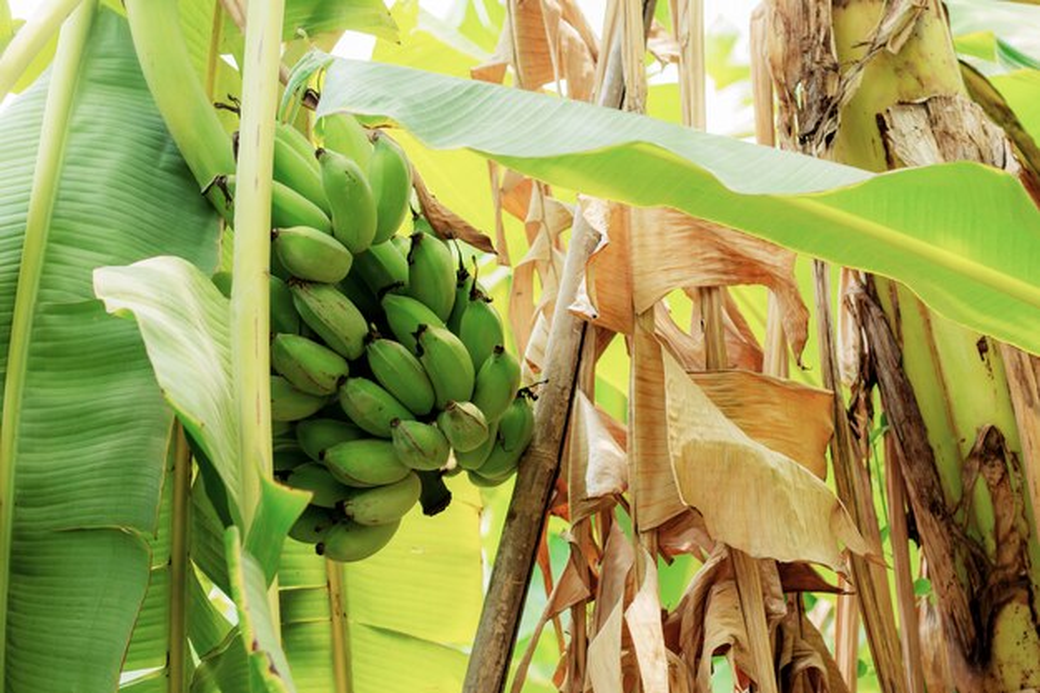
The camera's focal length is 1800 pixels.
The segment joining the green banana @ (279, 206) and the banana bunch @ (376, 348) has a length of 20 cm.
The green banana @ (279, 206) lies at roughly 215 cm from the camera.
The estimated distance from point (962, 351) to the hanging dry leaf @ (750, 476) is 35 cm.
